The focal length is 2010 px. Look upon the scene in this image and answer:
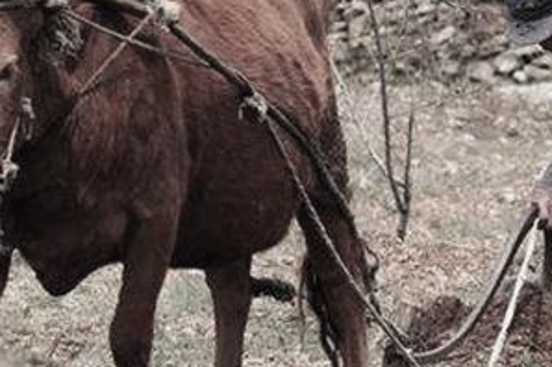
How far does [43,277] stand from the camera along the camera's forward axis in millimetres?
7374

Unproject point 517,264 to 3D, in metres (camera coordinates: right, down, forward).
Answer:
(1.50, 0.50, 12.47)

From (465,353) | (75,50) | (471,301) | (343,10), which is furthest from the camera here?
(343,10)

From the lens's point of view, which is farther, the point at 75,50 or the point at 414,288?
the point at 414,288

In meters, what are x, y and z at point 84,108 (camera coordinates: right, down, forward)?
(-0.66, -0.26, 7.00)

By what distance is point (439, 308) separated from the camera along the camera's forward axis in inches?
444

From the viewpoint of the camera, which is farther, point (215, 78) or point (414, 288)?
point (414, 288)

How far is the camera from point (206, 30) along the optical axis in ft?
26.3

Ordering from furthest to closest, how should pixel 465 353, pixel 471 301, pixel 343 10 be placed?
pixel 343 10 > pixel 471 301 > pixel 465 353

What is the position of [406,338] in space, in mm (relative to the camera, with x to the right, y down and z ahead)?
(660, 782, 10144)

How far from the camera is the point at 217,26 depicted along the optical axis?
8147 mm

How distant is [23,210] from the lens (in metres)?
7.13

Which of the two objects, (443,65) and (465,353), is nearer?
(465,353)

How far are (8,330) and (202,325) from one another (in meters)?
1.32

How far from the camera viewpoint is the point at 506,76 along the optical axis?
21695 millimetres

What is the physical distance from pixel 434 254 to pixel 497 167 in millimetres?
4859

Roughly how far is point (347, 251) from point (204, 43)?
5.89 ft

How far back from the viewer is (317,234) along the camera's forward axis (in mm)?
9089

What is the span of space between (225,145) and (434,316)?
346cm

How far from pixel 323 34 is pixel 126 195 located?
100 inches

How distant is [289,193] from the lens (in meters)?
8.60

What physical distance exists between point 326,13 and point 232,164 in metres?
1.94

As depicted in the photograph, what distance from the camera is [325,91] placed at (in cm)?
904
